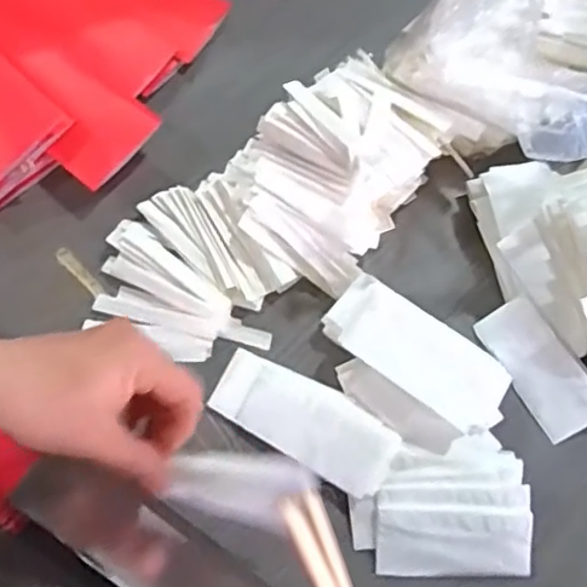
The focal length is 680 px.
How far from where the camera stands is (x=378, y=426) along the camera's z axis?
458mm

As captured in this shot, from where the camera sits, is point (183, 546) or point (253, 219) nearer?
point (183, 546)

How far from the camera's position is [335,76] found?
1.598 ft

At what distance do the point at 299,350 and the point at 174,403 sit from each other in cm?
13.8

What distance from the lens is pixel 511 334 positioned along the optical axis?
1.569 ft

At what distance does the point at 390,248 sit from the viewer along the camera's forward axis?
50.5 cm

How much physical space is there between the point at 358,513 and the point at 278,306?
15.0 centimetres

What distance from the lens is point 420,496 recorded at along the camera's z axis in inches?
17.52

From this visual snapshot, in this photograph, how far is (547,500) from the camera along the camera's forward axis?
458 millimetres

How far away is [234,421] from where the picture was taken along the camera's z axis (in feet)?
1.507

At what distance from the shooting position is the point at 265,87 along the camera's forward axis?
1.761 feet

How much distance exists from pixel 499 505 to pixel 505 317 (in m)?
0.126

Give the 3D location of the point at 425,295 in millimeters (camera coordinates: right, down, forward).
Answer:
(96, 1, 497)

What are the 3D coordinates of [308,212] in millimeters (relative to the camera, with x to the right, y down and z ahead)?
(9, -58, 478)

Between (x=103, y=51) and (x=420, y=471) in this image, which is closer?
(x=420, y=471)

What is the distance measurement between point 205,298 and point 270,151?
0.116 m

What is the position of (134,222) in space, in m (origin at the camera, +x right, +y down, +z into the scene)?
(-0.119, -0.054, 0.501)

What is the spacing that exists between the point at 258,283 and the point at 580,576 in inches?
11.18

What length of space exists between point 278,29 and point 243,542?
0.399 metres

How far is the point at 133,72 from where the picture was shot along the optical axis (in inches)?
20.55
